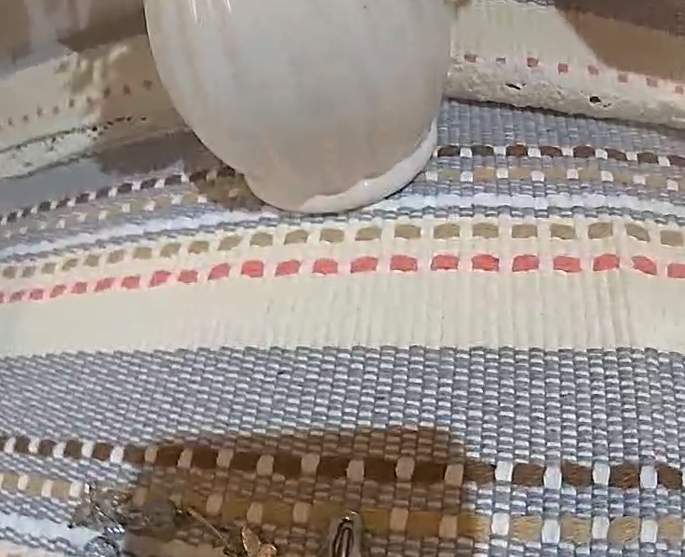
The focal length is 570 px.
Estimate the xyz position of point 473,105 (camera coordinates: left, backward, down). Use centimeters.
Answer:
(-5.4, -23.1, -7.5)

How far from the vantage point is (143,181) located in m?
0.25

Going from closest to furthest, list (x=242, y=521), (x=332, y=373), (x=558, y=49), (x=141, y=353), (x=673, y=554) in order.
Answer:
1. (x=673, y=554)
2. (x=242, y=521)
3. (x=332, y=373)
4. (x=141, y=353)
5. (x=558, y=49)

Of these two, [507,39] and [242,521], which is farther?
[507,39]

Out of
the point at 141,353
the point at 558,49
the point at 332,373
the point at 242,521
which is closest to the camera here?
the point at 242,521

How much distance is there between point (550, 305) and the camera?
163mm

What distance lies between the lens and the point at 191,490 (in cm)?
15.0

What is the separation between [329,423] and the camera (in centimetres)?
15.4

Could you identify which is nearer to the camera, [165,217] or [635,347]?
[635,347]

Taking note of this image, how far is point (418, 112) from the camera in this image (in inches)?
7.14

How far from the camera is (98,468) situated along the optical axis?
0.16m

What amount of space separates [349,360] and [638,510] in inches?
3.57

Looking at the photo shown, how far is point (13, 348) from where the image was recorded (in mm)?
207

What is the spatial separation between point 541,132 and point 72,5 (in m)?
0.26

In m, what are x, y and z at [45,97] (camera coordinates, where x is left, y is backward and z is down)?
(0.165, -0.290, -0.115)

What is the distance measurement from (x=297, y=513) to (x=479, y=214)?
11.4 centimetres

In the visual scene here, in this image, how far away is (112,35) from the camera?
0.28 metres

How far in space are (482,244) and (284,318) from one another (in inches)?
2.66

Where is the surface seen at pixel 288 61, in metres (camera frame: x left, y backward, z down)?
(0.013, -0.148, -0.060)

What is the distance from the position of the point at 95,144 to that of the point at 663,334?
273 mm

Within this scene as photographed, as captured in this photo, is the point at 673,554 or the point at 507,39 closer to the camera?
the point at 673,554

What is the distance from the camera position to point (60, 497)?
158mm

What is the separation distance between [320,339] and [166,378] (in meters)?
0.05
